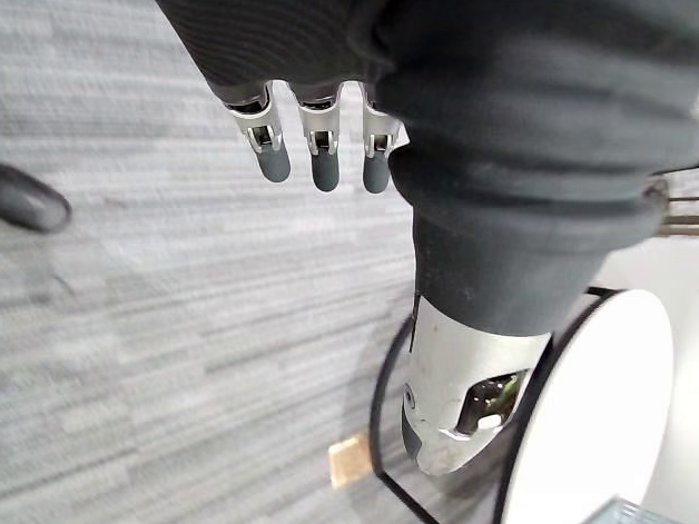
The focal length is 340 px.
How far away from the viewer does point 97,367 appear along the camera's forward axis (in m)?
0.536

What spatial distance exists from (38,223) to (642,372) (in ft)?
3.748

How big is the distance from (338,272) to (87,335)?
0.441m

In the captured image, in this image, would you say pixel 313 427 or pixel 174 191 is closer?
pixel 174 191

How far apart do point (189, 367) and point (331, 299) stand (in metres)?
0.294

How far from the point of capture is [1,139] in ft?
1.528

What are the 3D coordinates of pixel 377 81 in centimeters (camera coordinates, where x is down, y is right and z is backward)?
(-3.5, 0.6, -6.7)

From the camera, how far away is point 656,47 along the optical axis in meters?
0.042

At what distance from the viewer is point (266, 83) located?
0.385ft

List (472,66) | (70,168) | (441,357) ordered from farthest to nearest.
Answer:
1. (70,168)
2. (441,357)
3. (472,66)

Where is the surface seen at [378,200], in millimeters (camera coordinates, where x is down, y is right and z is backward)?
(-139, 68, -766)

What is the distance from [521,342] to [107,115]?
643mm

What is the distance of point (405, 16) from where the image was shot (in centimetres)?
5.4

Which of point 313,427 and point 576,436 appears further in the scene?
point 313,427

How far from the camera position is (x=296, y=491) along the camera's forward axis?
731 millimetres

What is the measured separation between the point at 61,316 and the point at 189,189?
0.866ft

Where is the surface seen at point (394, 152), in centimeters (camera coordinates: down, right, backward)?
(-2.4, 1.0, -7.4)

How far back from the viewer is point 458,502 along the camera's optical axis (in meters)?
0.994

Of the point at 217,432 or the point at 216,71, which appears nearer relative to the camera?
the point at 216,71

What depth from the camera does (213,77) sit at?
0.320 feet

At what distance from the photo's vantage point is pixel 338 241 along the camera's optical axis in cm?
72.4

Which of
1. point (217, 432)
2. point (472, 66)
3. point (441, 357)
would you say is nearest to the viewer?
point (472, 66)

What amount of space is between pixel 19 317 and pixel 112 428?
0.220 metres
